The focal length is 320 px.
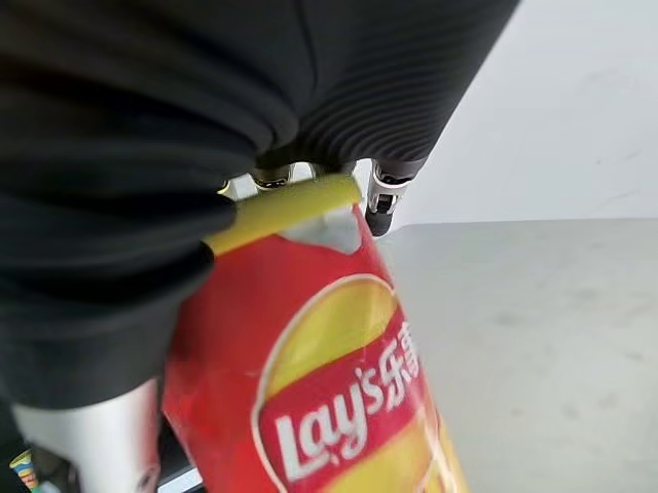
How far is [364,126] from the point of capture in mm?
77

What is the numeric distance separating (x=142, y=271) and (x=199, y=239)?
11mm

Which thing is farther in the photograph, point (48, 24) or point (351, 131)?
point (351, 131)

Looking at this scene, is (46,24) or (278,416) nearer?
(46,24)

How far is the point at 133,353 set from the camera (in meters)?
0.053

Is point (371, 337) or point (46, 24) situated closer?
point (46, 24)

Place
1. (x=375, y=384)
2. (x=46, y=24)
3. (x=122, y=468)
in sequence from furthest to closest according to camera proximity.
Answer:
(x=375, y=384) > (x=122, y=468) > (x=46, y=24)

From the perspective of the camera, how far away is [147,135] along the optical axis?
0.142 ft

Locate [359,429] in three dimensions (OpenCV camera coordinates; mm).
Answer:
(12, 44, 85)

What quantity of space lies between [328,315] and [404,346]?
2.6 centimetres

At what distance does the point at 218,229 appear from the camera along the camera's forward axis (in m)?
0.061

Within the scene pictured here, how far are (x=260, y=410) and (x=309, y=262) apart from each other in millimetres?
38

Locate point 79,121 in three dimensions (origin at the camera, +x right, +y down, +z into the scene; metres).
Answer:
(-0.028, -0.017, 0.039)

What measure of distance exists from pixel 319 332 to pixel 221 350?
24 mm

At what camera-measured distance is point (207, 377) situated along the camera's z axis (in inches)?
3.12

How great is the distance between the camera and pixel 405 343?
9.4 centimetres

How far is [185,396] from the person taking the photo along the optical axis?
83mm

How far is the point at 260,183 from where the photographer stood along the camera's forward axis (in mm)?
116

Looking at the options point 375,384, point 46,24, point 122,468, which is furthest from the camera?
point 375,384

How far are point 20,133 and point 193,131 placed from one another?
0.020 m

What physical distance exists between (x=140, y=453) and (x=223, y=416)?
0.75 inches

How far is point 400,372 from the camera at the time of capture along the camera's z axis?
0.299 feet

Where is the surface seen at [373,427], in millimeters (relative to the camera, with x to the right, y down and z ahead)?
(16, 44, 86)
